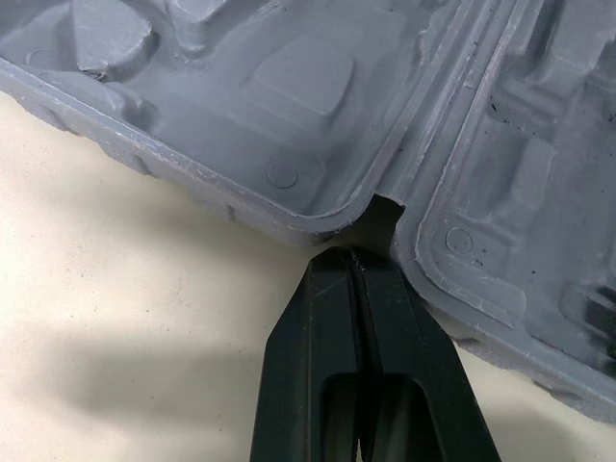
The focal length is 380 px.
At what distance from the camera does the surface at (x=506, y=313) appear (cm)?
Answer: 7.8
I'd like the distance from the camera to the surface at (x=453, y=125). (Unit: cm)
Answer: 9.1
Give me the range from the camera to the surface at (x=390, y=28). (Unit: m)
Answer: 0.125
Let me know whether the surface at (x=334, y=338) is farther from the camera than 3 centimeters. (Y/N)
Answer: Y.
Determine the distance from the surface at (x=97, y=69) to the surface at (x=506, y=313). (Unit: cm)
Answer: 11.3
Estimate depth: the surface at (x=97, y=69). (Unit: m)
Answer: 0.097
